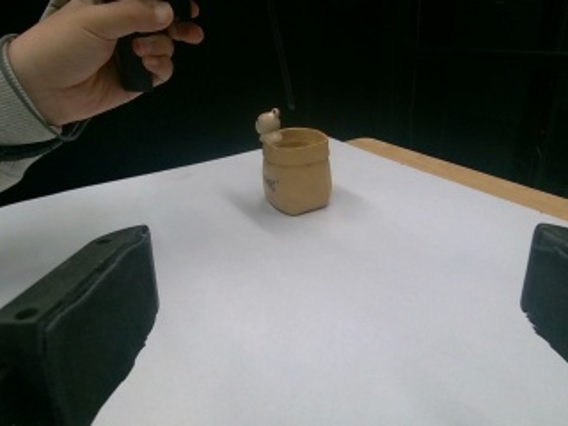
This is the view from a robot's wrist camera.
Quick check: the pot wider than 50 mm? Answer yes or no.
yes

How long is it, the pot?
102 mm

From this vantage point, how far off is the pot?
400 mm

